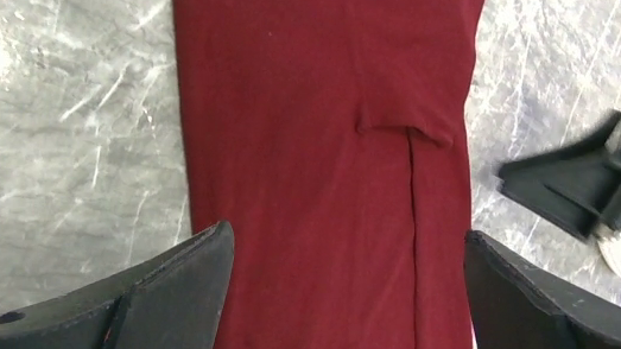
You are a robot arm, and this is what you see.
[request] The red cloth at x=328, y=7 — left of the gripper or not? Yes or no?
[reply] Yes.
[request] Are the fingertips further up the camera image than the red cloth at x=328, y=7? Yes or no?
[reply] No.
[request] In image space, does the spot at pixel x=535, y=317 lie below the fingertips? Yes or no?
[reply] Yes.
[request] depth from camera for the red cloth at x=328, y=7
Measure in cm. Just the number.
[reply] 30.4
